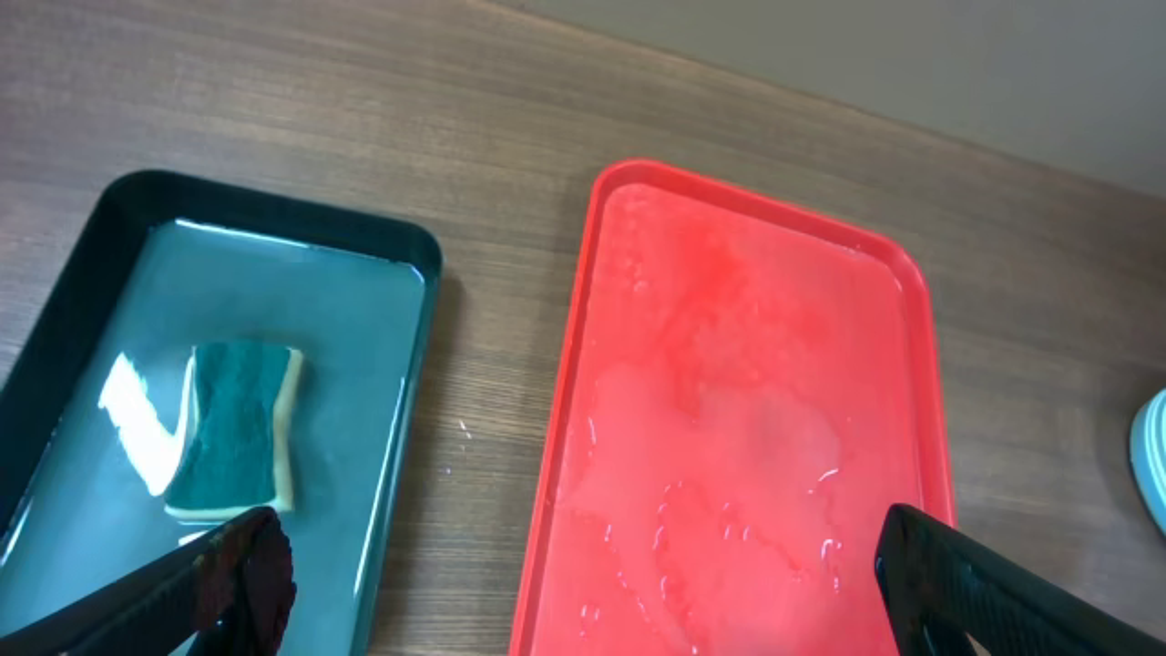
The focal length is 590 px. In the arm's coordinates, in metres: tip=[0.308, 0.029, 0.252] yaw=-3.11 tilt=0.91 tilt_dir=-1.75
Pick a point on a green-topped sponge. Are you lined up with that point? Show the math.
Green-topped sponge: pixel (232, 476)
Spot straight below the gripper: (460, 577)
Error right in the picture ≈ -0.119 m
Error up in the picture ≈ 0.044 m
Picture right, in the arm's axes = (cos(yaw), sin(yaw)) = (cos(-3.11), sin(-3.11)) = (-1.000, -0.032)
Picture up, in the arm's axes = (-sin(yaw), cos(yaw)) = (0.032, -1.000)
Move = error right × picture right + error up × picture up = -0.119 × (-1.000, -0.032) + 0.044 × (0.032, -1.000) = (0.120, -0.040) m
Goal = tip + move = (0.308, 0.029) + (0.120, -0.040) = (0.428, -0.011) m
Distance to move = √(0.120² + (-0.040)²) = 0.126 m
Lined up (within 0.02 m)? 0.126 ≥ 0.02, so no
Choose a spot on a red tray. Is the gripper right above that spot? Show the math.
Red tray: pixel (747, 429)
Spot straight below the gripper: (460, 577)
Error right in the picture ≈ 0.188 m
Error up in the picture ≈ 0.097 m
Picture right, in the arm's axes = (cos(yaw), sin(yaw)) = (cos(-3.11), sin(-3.11)) = (-1.000, -0.032)
Picture up, in the arm's axes = (-sin(yaw), cos(yaw)) = (0.032, -1.000)
Move = error right × picture right + error up × picture up = 0.188 × (-1.000, -0.032) + 0.097 × (0.032, -1.000) = (-0.185, -0.103) m
Goal = tip + move = (0.308, 0.029) + (-0.185, -0.103) = (0.123, -0.074) m
Distance to move = √((-0.185)² + (-0.103)²) = 0.212 m
Lined up (within 0.02 m)? 0.212 ≥ 0.02, so no
